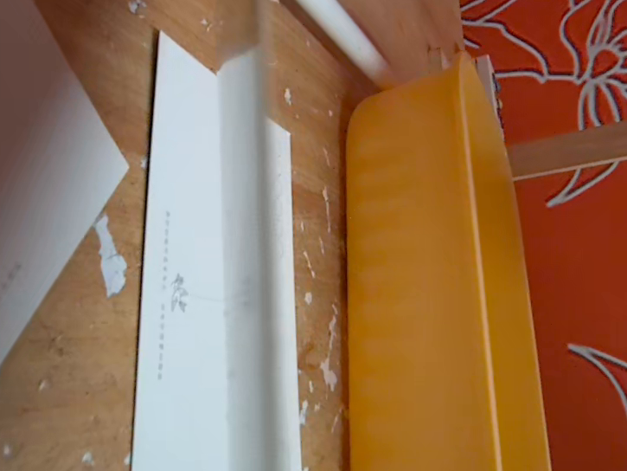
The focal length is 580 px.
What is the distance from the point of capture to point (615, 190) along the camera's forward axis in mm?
761

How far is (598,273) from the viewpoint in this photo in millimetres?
757

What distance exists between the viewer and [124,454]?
0.146 meters

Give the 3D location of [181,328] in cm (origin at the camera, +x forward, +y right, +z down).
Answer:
(17.3, -4.1, 2.6)

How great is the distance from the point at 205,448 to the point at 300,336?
75 millimetres

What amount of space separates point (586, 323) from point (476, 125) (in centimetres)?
46.5

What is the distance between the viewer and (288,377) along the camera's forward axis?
0.738 ft

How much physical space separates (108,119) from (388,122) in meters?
0.173

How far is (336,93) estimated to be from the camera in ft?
1.047

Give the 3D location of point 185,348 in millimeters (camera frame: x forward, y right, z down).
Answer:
(174, -39, 31)

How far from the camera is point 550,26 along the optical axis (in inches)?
32.12

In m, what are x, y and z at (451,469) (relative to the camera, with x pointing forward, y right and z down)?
(0.242, 0.050, 0.083)

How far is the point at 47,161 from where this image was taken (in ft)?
0.428

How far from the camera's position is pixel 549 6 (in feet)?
2.691

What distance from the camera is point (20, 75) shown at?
0.125 m
